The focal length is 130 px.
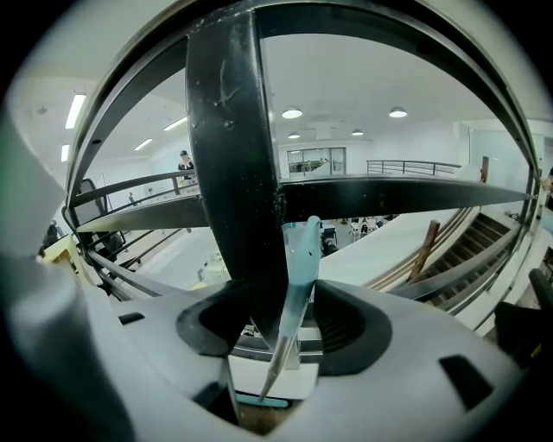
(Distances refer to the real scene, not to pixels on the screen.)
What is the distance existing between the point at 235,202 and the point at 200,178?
0.106ft

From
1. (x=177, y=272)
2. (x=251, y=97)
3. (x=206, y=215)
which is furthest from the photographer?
(x=177, y=272)

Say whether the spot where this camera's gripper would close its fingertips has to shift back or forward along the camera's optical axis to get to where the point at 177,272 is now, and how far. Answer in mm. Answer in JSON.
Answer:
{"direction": "forward", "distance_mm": 1124}

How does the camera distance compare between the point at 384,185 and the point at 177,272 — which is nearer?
the point at 384,185

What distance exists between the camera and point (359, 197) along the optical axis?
0.274 ft

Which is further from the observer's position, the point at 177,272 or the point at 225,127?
the point at 177,272

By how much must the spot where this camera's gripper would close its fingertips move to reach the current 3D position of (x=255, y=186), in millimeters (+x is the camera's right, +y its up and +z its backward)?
(-8, 74, 23)

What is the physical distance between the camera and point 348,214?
89 mm

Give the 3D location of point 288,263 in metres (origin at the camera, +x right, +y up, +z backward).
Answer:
(0.008, -0.039, -0.108)

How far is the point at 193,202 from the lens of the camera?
9.8 cm

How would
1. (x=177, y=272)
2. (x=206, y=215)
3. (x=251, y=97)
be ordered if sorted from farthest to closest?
(x=177, y=272) → (x=206, y=215) → (x=251, y=97)

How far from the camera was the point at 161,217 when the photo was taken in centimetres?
11.0

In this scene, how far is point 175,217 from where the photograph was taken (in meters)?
0.107

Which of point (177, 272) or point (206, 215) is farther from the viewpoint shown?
point (177, 272)

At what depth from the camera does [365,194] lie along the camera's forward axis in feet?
0.270

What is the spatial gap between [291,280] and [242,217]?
0.211 feet

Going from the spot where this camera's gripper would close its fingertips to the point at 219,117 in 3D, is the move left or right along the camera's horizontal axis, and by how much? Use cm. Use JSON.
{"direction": "left", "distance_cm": 3.2}

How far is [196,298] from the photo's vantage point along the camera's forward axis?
0.219ft

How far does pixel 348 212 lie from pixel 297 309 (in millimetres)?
97

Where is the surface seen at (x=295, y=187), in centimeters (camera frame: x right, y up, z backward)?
(1.1, 2.0, -8.6)

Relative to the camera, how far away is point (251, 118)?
0.223 feet

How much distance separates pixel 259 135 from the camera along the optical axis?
7.2 centimetres

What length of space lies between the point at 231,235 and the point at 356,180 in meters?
0.101

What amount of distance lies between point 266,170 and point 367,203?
0.075 m

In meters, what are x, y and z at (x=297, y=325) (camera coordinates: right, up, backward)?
(0.019, -0.111, -0.111)

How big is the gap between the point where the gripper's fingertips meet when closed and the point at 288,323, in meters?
0.055
